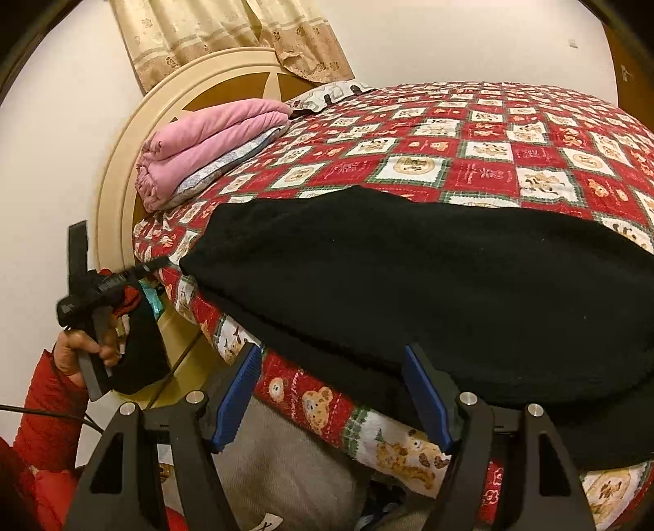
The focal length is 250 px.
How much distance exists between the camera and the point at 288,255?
23.6 centimetres

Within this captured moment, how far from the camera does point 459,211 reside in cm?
18.0

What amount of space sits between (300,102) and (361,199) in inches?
41.58

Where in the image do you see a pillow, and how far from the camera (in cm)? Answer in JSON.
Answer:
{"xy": [327, 92], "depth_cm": 97.2}

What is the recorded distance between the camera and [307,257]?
22.4 cm

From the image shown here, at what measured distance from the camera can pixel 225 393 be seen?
0.247 ft

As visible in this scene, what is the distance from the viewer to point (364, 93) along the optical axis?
110.8cm

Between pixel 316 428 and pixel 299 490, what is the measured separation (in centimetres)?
6.4

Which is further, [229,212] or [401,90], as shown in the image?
[401,90]

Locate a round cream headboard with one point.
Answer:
(122,172)

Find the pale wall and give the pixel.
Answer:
(449, 36)

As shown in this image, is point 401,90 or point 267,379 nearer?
point 267,379

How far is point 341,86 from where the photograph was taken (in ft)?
3.398

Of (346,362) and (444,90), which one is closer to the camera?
(346,362)

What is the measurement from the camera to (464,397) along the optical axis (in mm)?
68

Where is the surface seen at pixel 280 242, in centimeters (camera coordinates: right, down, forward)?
(-5.0, -3.9, 24.8)

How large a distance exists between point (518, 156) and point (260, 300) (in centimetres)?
37.0

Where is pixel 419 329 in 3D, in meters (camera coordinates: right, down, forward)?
(0.054, 0.030, 0.143)

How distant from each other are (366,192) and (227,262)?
0.573 ft

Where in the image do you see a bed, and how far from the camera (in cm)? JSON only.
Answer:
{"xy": [490, 163], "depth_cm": 24.4}

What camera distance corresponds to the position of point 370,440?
135 mm
